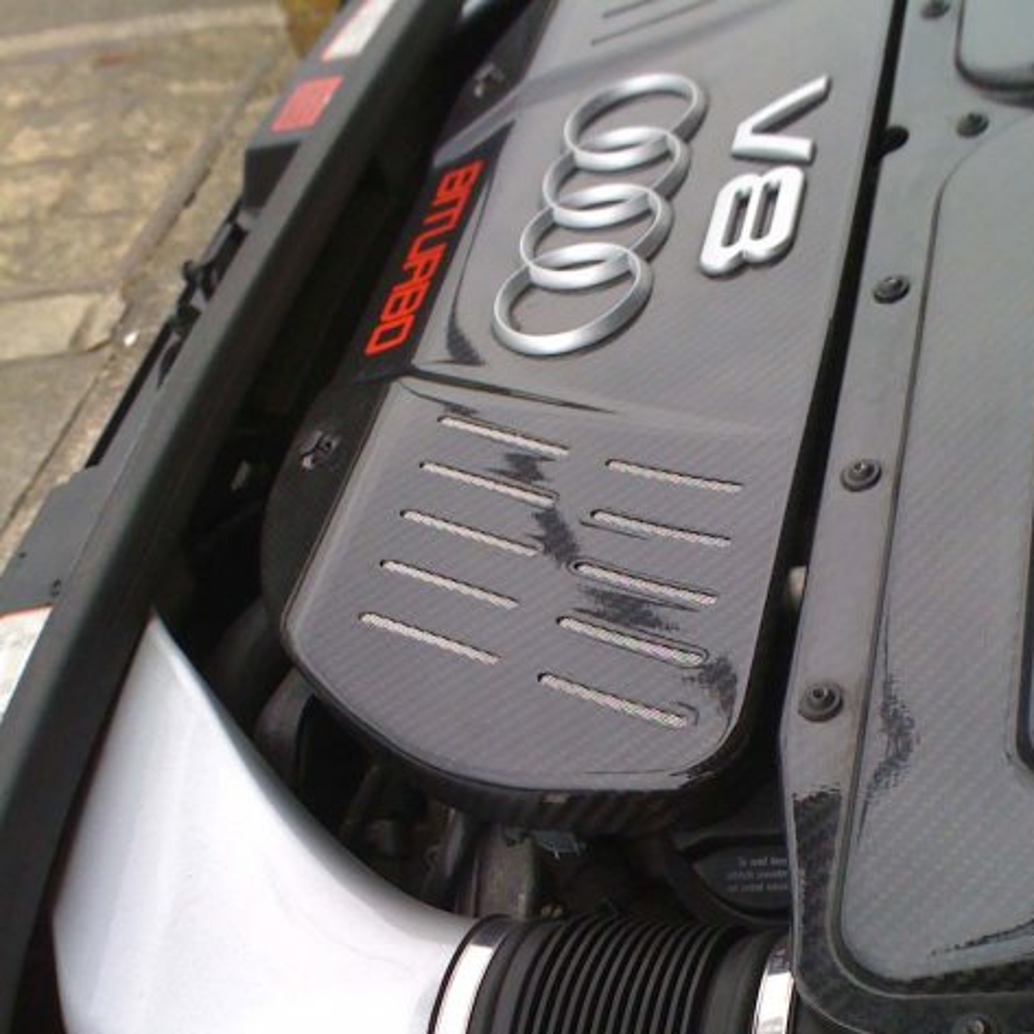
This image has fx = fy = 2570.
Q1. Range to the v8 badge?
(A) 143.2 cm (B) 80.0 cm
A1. B

